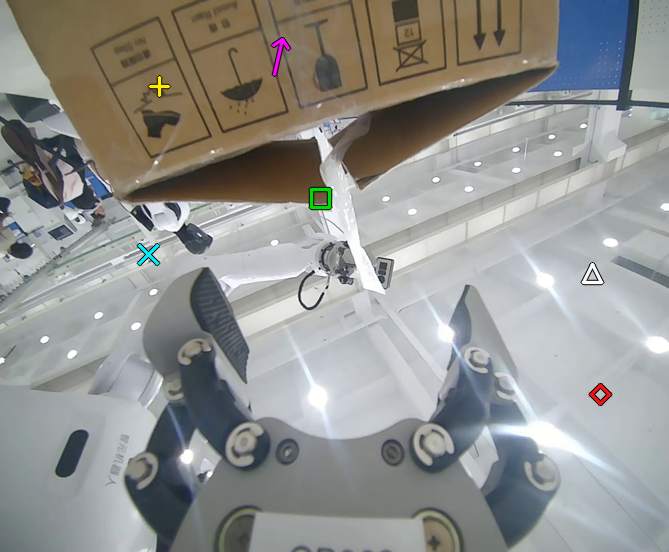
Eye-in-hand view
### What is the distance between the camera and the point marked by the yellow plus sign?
101 mm.

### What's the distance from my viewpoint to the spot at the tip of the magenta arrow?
98 mm.

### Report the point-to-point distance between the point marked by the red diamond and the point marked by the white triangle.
2389 mm.

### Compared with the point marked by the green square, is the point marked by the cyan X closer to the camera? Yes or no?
No.

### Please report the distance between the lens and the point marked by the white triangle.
4621 mm.

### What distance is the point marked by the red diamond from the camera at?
3500 mm.

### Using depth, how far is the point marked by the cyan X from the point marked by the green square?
8436 mm.

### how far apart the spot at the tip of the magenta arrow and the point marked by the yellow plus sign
56 mm.

